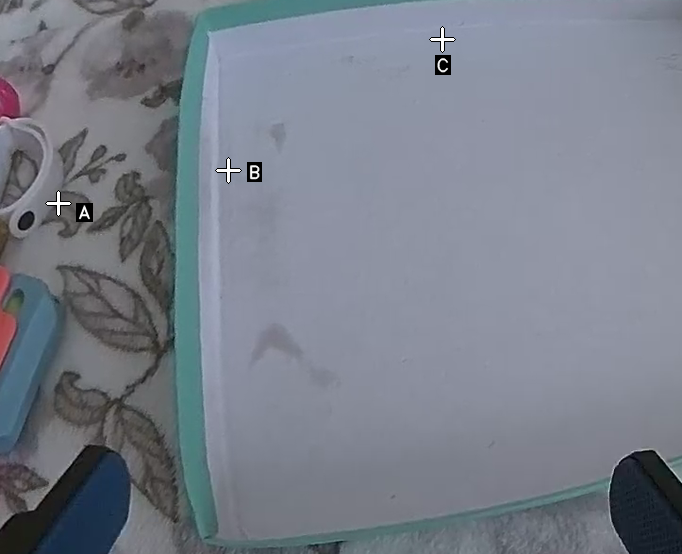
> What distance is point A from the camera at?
It's about 24.7 centimeters away.
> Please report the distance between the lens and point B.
It's about 24.0 centimeters away.
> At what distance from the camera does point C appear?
The depth is 26.6 centimeters.
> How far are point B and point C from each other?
That's roughly 12.4 centimeters.
